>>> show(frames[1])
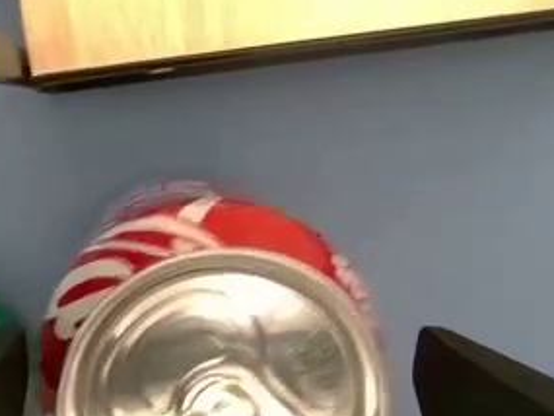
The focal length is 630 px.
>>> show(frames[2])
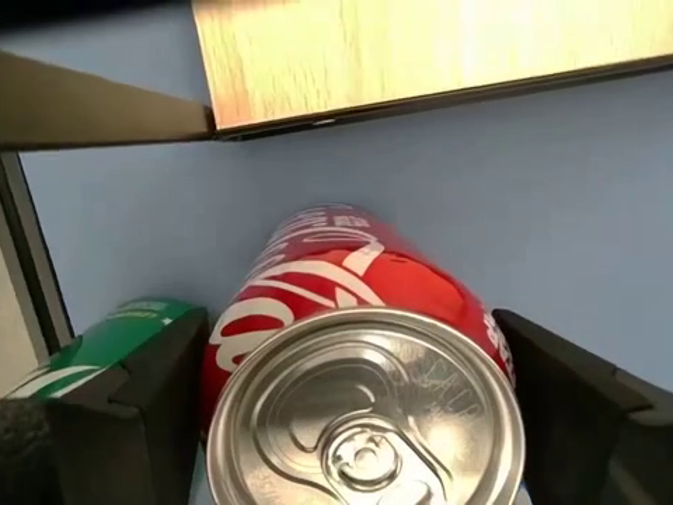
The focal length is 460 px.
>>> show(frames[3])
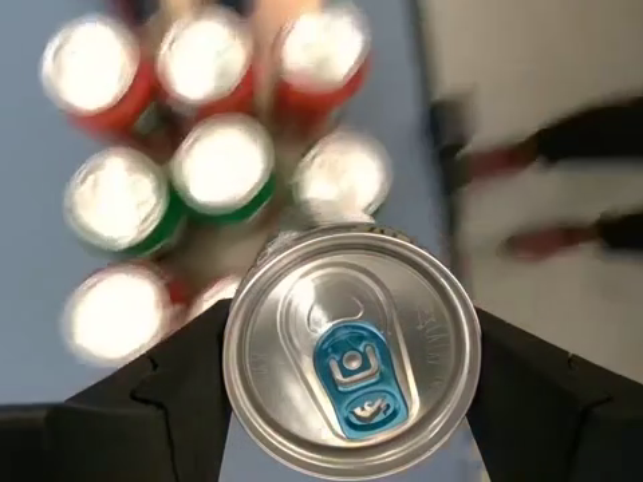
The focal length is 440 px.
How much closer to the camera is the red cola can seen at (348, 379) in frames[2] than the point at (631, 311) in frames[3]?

1300 mm.

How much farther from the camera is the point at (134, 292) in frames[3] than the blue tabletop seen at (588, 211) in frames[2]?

71 mm.

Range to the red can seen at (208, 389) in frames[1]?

Around 93 mm.

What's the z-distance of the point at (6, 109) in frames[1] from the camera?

Around 192 mm.

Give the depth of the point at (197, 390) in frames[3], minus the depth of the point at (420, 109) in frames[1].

-150 mm.

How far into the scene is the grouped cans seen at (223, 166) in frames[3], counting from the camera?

Around 268 mm.

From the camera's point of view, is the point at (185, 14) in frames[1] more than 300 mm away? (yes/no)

No.

